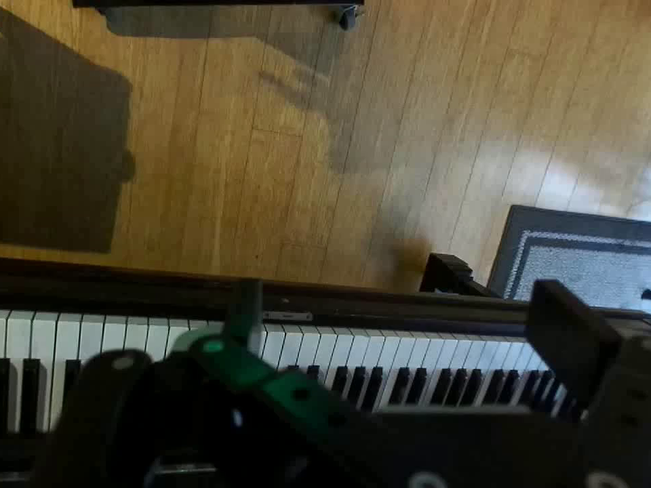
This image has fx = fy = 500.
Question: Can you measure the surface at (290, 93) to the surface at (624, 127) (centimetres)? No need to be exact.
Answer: Approximately 112 cm

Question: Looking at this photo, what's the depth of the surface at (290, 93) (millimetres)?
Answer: Approximately 1277 mm

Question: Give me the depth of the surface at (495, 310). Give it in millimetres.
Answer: Approximately 765 mm

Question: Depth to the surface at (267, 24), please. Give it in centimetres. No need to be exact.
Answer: Approximately 120 cm

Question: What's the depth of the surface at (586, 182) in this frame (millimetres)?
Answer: Approximately 1696 mm

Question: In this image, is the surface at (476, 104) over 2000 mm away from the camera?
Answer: No

